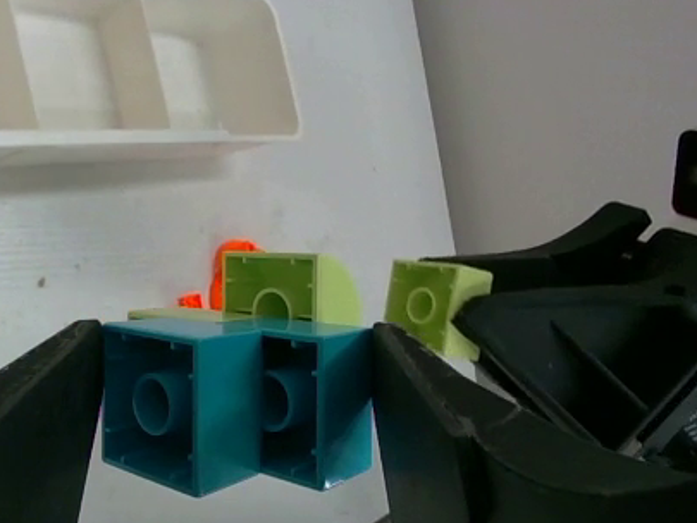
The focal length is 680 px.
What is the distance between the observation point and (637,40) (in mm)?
758

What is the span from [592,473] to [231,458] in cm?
8.3

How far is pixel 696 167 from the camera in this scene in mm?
322

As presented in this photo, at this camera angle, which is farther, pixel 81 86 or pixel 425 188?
pixel 425 188

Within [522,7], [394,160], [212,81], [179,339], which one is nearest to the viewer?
[179,339]

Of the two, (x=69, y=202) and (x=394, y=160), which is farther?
(x=394, y=160)

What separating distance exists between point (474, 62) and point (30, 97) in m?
0.658

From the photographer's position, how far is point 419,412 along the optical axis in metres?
0.110

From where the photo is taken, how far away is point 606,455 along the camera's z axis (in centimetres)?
8.2

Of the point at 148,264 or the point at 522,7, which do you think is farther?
the point at 522,7

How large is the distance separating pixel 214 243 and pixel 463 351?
235 mm

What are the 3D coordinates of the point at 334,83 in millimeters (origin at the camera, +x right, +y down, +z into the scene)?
(-14, -164, 623)

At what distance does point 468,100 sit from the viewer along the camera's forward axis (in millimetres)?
851

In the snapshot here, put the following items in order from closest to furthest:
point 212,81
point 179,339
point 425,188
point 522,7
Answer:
point 179,339
point 212,81
point 425,188
point 522,7

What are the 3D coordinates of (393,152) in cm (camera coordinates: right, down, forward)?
(4.5, -11.4, 71.0)

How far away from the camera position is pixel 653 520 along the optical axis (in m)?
0.049

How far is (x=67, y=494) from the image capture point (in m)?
0.115

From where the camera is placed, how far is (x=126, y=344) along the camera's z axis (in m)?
0.139

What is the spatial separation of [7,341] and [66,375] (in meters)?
0.216

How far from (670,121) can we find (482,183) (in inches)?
8.14

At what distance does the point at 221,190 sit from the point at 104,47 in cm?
12.3

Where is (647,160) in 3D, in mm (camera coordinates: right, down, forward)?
(316, -107, 752)

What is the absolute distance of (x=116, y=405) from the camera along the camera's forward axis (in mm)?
140
